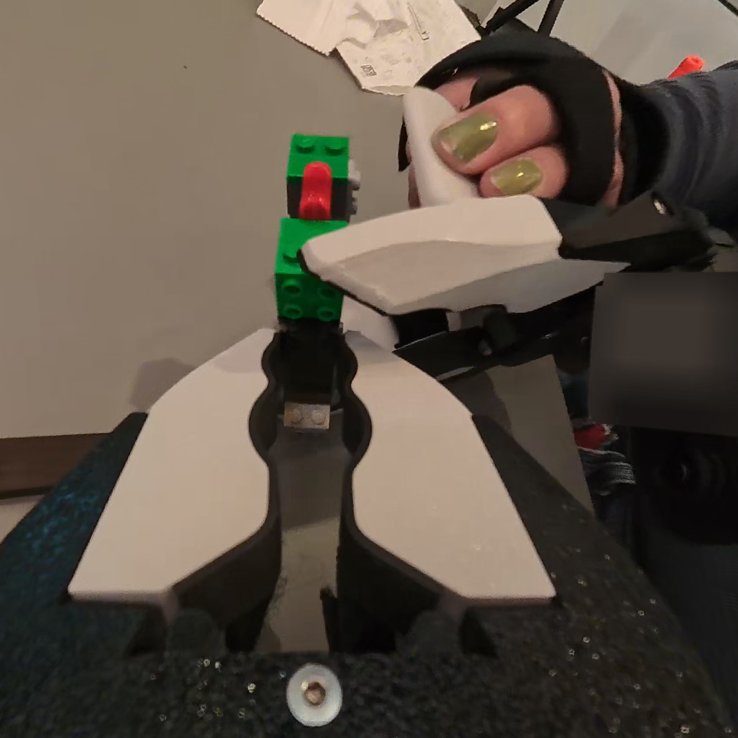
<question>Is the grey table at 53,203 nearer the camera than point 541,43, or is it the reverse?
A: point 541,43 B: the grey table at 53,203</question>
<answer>A</answer>
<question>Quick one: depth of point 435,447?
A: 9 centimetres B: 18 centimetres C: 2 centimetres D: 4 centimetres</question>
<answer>A</answer>
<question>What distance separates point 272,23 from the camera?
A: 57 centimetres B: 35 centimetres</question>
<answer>B</answer>
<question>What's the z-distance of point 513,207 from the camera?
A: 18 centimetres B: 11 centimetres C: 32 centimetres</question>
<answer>B</answer>
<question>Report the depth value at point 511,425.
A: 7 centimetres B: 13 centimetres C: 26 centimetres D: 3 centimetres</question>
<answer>C</answer>
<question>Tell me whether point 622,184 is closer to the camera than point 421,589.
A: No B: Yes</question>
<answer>A</answer>
